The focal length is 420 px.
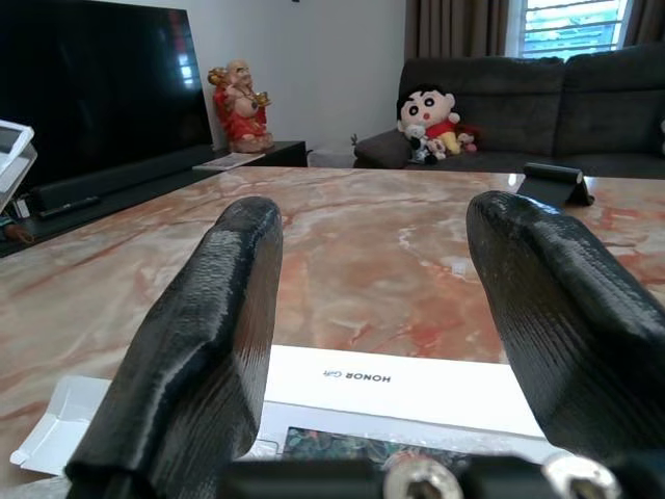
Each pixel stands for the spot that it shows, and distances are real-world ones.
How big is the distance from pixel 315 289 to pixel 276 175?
0.507 metres

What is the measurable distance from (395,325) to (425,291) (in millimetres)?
64

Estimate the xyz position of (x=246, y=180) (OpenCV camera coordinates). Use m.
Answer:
(-0.173, -0.125, 0.867)

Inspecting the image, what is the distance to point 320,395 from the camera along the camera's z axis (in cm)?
23.9

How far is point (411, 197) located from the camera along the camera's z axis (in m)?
0.665

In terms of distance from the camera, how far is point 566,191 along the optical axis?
0.523m

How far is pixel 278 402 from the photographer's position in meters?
0.238

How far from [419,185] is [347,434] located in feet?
1.824

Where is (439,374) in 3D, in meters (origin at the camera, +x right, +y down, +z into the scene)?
(0.063, 0.077, 0.239)

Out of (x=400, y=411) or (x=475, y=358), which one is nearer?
(x=400, y=411)

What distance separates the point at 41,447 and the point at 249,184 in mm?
632

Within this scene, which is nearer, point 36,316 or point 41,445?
point 41,445

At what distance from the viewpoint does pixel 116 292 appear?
454 millimetres

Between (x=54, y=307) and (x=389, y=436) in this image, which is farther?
(x=54, y=307)

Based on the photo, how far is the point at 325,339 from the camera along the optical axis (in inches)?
13.42

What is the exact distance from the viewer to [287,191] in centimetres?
75.9

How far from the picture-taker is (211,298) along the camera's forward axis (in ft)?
0.196

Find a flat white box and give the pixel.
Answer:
(386, 387)
